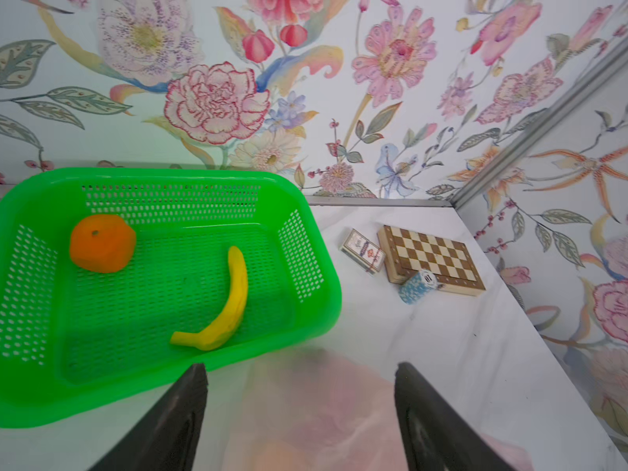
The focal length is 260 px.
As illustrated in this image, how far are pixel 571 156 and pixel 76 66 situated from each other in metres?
0.964

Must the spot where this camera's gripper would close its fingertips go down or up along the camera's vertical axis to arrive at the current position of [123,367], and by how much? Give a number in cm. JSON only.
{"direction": "down", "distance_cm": 10.0}

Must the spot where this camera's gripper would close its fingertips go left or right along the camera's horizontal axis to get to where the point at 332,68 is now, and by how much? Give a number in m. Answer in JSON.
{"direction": "right", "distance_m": 0.034}

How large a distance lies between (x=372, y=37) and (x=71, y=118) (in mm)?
453

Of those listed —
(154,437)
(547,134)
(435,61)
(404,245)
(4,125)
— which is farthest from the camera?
(547,134)

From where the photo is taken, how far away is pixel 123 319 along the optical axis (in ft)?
1.097

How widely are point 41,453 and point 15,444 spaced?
0.082ft

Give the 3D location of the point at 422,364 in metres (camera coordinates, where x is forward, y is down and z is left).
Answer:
(0.485, 0.212, -0.190)

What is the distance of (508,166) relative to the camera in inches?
29.69

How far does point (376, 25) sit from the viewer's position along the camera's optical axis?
0.392 m

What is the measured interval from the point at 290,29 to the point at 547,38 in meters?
0.495

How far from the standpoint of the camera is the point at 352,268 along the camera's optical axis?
541 millimetres

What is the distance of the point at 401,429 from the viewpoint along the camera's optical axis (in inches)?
3.66

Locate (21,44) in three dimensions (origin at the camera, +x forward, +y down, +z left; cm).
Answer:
(27.5, -20.2, 33.1)

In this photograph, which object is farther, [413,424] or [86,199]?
[86,199]

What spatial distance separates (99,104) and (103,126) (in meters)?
0.033

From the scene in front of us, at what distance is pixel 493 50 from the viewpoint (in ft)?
1.612

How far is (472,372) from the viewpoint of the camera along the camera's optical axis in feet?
1.702

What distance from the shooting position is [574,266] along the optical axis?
2.147ft

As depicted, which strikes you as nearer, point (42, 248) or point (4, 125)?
point (42, 248)

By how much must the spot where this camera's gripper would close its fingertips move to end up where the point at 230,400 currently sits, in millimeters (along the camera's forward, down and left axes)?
(244, 150, 103)

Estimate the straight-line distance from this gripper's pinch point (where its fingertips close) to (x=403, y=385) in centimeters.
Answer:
3.6

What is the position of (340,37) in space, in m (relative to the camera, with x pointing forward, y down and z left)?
(0.389, -0.277, -0.038)

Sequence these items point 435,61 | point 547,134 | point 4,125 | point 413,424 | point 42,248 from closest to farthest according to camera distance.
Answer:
point 413,424, point 42,248, point 4,125, point 435,61, point 547,134

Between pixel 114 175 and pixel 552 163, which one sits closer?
pixel 114 175

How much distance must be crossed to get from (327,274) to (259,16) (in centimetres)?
33.7

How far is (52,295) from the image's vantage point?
0.996 ft
